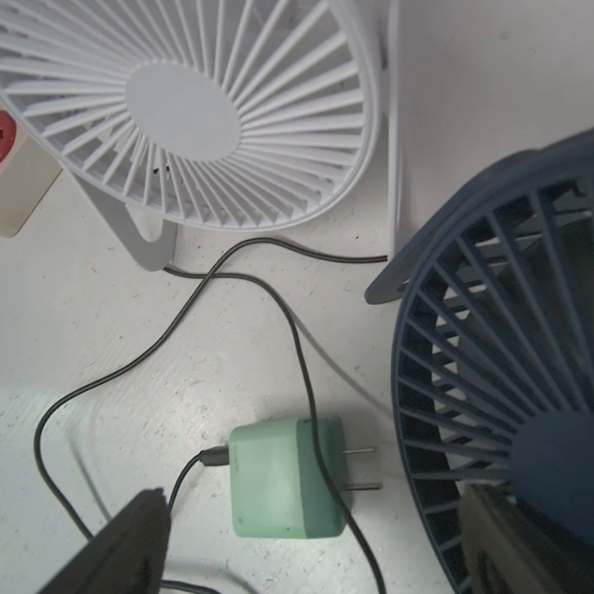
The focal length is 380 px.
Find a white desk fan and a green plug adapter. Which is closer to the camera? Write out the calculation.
White desk fan: at (182, 57), depth: about 11.0 cm
Green plug adapter: at (284, 505), depth: about 14.7 cm
Compare the depths: 11.0 < 14.7
Answer: white desk fan
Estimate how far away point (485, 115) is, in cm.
17.9
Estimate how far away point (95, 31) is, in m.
0.107
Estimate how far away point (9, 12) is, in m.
0.108
